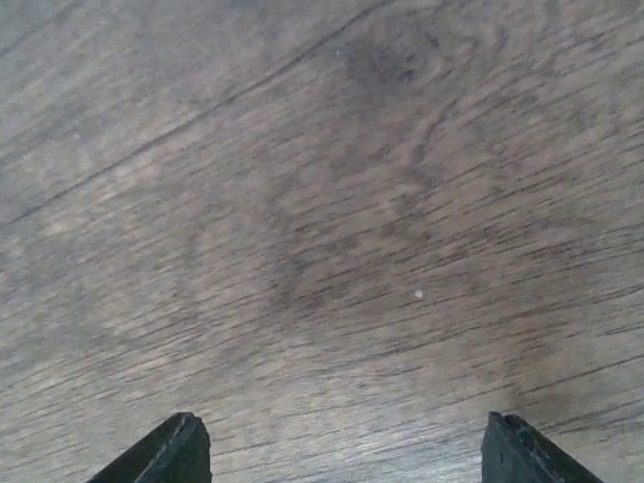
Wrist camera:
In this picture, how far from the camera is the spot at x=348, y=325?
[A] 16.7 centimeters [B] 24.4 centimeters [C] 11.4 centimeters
[C]
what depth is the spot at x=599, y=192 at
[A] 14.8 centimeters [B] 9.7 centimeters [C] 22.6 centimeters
[B]
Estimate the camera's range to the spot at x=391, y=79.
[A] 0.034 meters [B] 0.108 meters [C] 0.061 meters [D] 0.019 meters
[B]
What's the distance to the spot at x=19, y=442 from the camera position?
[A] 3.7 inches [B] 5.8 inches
[B]
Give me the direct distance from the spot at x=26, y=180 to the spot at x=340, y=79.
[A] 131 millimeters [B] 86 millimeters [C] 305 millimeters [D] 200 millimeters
[B]
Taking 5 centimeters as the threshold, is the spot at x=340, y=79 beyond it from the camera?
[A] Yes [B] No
[A]
